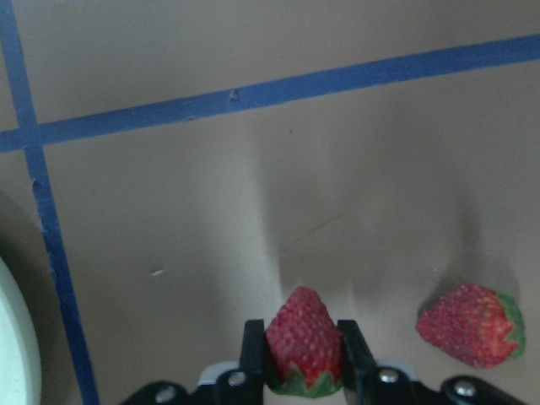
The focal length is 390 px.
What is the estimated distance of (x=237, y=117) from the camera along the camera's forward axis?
0.565 feet

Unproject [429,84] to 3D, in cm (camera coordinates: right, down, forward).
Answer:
(6.5, -4.9, 16.1)

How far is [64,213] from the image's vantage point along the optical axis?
0.188 m

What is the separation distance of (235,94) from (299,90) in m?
0.028

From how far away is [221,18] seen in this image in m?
0.167

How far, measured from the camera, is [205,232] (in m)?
0.182

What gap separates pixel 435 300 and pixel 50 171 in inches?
7.39

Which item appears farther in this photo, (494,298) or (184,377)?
(184,377)

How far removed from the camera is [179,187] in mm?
180

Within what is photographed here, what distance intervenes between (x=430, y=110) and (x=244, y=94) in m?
0.079

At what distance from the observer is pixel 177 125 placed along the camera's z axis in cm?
17.6

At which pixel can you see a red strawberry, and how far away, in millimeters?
[304, 339], 140 millimeters

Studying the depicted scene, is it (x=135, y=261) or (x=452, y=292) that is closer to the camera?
(x=452, y=292)

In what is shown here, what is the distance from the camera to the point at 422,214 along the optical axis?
0.169m

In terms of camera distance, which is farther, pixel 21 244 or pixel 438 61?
pixel 21 244

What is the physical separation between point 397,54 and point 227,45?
7.2 centimetres

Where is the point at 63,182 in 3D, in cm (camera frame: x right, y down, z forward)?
(-9.9, -1.0, 18.6)

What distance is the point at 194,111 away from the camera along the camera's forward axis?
0.571ft
